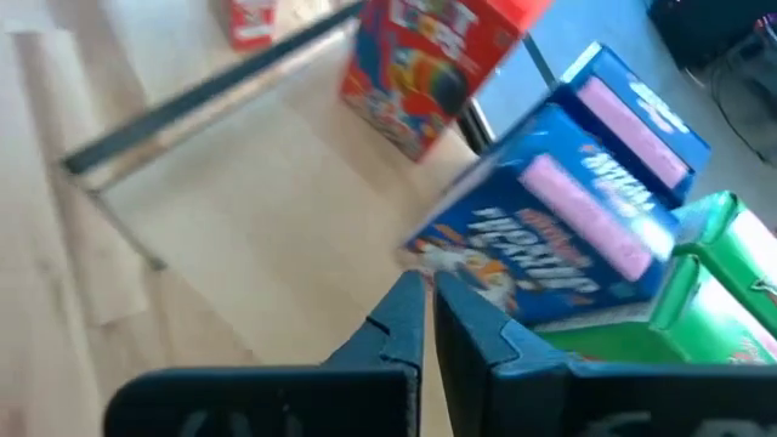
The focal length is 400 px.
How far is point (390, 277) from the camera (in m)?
0.24
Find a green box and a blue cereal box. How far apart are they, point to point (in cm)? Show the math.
Green box: pixel (724, 236), depth ~ 15.7 cm
Blue cereal box: pixel (611, 103), depth ~ 16.0 cm
Offset across the image ~ 7.0 cm
Depth offset = 16.0 - 15.7 = 0.3 cm
Total distance = sqrt(offset across the image**2 + depth offset**2) = sqrt(7.0**2 + 0.3**2) = 7.0 cm
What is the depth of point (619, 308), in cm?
15.2
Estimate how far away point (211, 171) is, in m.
0.22
